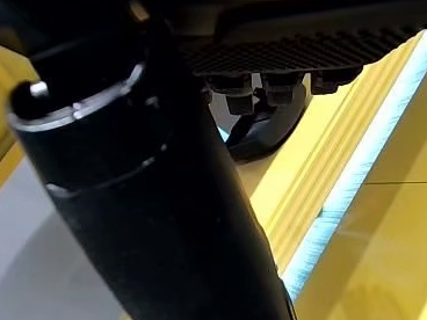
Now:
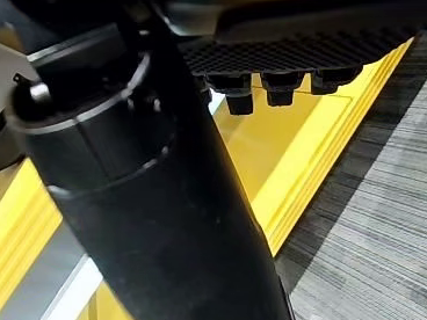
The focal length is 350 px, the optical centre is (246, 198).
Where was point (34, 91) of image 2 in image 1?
on the gripper
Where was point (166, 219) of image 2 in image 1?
on the gripper
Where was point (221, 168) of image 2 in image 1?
on the gripper
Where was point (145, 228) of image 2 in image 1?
on the gripper
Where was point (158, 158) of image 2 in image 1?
on the gripper
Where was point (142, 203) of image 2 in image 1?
on the gripper
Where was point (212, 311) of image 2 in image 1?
on the gripper
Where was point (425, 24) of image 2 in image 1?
on the gripper
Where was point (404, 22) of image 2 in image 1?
on the gripper
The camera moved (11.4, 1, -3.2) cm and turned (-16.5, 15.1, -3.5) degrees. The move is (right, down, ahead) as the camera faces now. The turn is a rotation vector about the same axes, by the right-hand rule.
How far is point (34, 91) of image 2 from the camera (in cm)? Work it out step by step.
Same point in image 1: it moves with the camera, so can't triangulate
Depth ≈ 5.9 cm
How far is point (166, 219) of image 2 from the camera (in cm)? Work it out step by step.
Same point in image 1: it moves with the camera, so can't triangulate
Depth ≈ 6.5 cm
